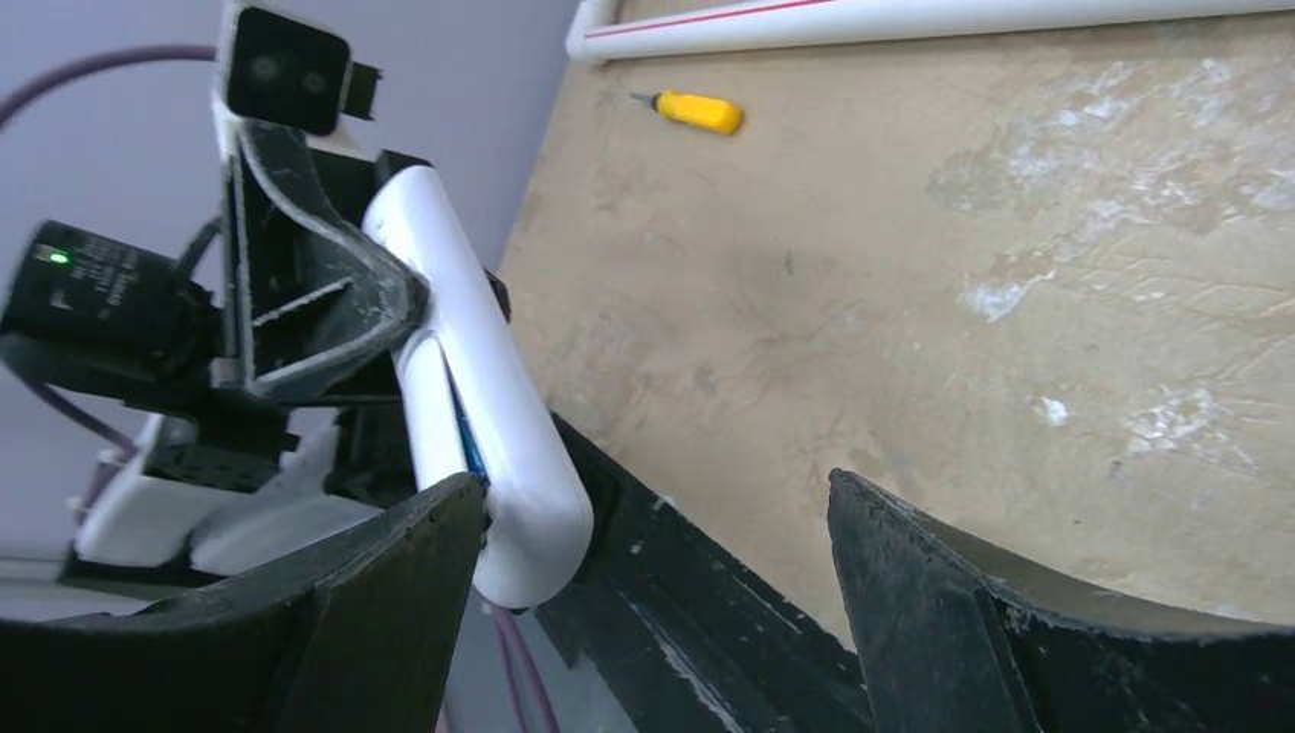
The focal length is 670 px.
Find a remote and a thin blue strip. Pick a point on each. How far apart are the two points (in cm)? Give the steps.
Remote: pixel (475, 351), depth ≈ 17.4 cm
Thin blue strip: pixel (465, 432), depth ≈ 16.8 cm
Difference across the image ≈ 2.1 cm
Depth difference = 17.4 − 16.8 = 0.6 cm
Total distance = √(difference across the image² + depth difference²) = √(2.1² + 0.6²) = 2.2 cm
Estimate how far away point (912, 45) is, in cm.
29.7
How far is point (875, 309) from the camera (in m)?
0.279
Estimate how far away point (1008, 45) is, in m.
0.255
